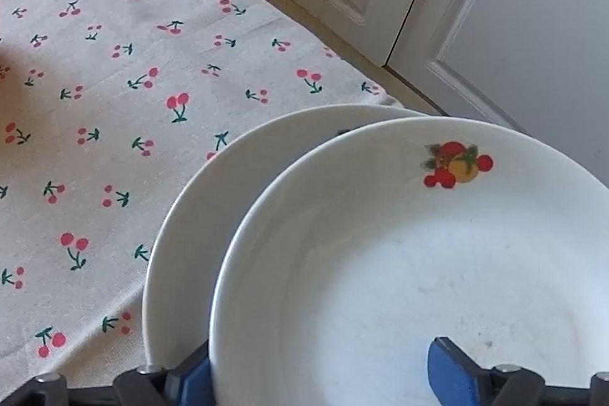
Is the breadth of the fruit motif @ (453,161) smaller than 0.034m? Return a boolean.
True

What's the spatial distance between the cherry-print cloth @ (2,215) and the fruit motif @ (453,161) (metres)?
0.202m.

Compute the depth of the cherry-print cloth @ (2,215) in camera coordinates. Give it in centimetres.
17.6cm.

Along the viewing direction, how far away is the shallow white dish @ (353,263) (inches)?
6.7in.

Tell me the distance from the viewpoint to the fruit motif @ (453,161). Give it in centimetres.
18.0cm.

